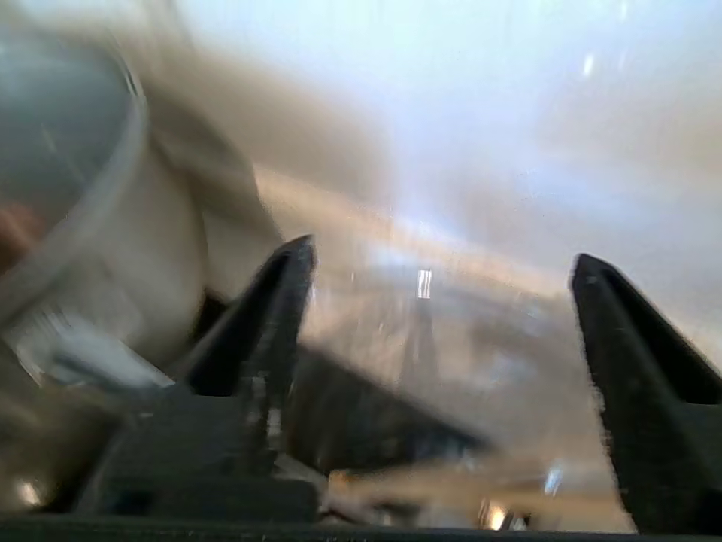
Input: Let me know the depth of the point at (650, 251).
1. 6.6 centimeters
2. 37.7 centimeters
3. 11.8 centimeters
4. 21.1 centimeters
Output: 4.
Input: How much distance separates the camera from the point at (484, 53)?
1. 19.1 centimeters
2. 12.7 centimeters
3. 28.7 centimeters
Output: 1.
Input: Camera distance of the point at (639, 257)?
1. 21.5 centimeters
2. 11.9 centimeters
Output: 1.
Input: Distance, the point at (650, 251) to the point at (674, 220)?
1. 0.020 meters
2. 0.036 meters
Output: 1.
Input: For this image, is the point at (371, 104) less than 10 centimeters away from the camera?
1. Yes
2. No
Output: 2.
